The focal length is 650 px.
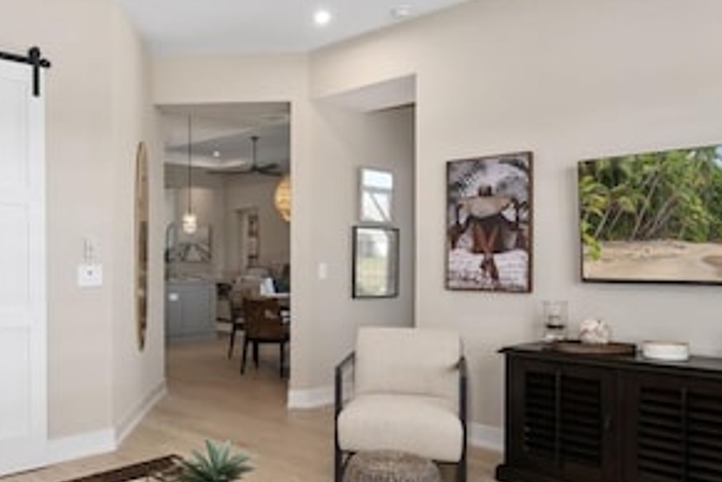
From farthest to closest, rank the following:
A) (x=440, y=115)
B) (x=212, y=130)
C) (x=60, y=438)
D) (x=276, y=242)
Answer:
(x=276, y=242), (x=212, y=130), (x=440, y=115), (x=60, y=438)

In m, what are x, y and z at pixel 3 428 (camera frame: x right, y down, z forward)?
(-2.11, 1.11, 3.44)

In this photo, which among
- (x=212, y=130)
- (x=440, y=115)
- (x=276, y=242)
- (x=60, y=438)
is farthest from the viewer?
(x=276, y=242)

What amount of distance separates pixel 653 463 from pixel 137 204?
373cm

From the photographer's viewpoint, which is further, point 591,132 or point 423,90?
point 423,90

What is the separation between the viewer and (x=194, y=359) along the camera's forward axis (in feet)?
26.4

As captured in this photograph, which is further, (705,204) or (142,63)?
(142,63)

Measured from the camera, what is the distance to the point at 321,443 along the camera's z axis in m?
4.56

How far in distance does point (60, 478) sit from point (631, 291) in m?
3.46

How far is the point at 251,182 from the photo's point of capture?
39.6 feet

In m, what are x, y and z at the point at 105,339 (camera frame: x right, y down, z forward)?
(-1.73, 0.66, 4.09)

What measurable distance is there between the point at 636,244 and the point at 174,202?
922cm

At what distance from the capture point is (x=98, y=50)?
4.08m

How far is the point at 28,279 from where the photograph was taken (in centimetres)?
361

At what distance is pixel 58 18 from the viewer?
3871 mm

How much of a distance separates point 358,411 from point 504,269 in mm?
1536

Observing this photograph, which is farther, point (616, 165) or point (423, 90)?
point (423, 90)

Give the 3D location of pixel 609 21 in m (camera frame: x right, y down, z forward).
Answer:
(1.35, -1.26, 4.24)

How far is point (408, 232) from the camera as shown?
271 inches

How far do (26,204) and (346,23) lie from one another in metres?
2.75

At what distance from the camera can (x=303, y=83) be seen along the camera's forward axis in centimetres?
572

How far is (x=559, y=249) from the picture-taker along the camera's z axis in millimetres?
4393

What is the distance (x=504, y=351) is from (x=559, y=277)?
2.21ft
